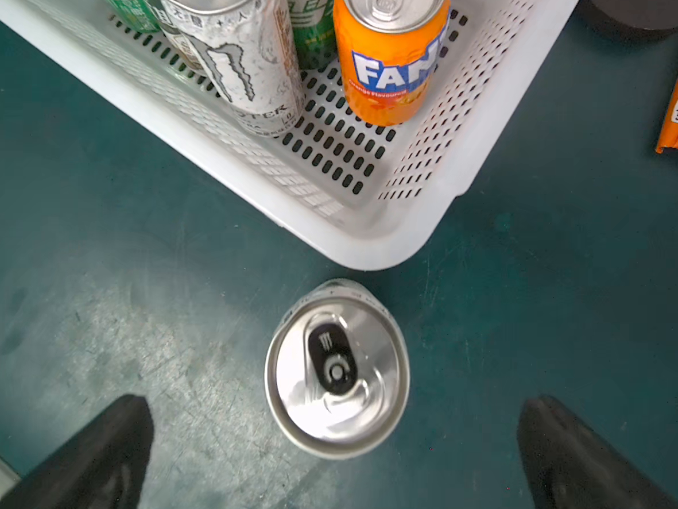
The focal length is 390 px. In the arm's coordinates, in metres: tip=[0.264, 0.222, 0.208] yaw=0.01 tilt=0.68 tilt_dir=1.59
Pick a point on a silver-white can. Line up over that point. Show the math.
Silver-white can: at (337, 355)
Spot straight below the gripper: (330, 377)
Error right in the image ~ 0.003 m
Error up in the image ~ 0.008 m
Image right, in the arm's axes = (cos(yaw), sin(yaw)) = (cos(0.01), sin(0.01)) = (1.000, 0.010)
Image up, in the arm's axes = (-sin(yaw), cos(yaw)) = (-0.010, 1.000)
Move = error right * image right + error up * image up = 0.003 * (1.000, 0.010) + 0.008 * (-0.010, 1.000) = (0.003, 0.008) m
Goal = tip + move = (0.264, 0.222) + (0.003, 0.008) = (0.267, 0.230) m
Distance to move = sqrt(0.003**2 + 0.008**2) = 0.009 m
Already lined up (within 0.02 m)? 0.009 < 0.02, so yes
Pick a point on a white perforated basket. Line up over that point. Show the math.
White perforated basket: at (357, 185)
Spot straight below the gripper: (330, 377)
Error right in the image ~ 0.021 m
Error up in the image ~ 0.108 m
Image right, in the arm's axes = (cos(yaw), sin(yaw)) = (cos(0.01), sin(0.01)) = (1.000, 0.010)
Image up, in the arm's axes = (-sin(yaw), cos(yaw)) = (-0.010, 1.000)
Move = error right * image right + error up * image up = 0.021 * (1.000, 0.010) + 0.108 * (-0.010, 1.000) = (0.020, 0.108) m
Goal = tip + move = (0.264, 0.222) + (0.020, 0.108) = (0.284, 0.330) m
Distance to move = sqrt(0.020**2 + 0.108**2) = 0.110 m
Already lined up (within 0.02 m)? 0.110 >= 0.02, so no
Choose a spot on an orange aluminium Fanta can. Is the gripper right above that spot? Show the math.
Orange aluminium Fanta can: at (391, 8)
Spot straight below the gripper: (330, 377)
Error right in the image ~ 0.031 m
Error up in the image ~ 0.163 m
Image right, in the arm's axes = (cos(yaw), sin(yaw)) = (cos(0.01), sin(0.01)) = (1.000, 0.010)
Image up, in the arm's axes = (-sin(yaw), cos(yaw)) = (-0.010, 1.000)
Move = error right * image right + error up * image up = 0.031 * (1.000, 0.010) + 0.163 * (-0.010, 1.000) = (0.029, 0.163) m
Goal = tip + move = (0.264, 0.222) + (0.029, 0.163) = (0.293, 0.385) m
Distance to move = sqrt(0.029**2 + 0.163**2) = 0.166 m
Lined up (within 0.02 m)? 0.166 >= 0.02, so no
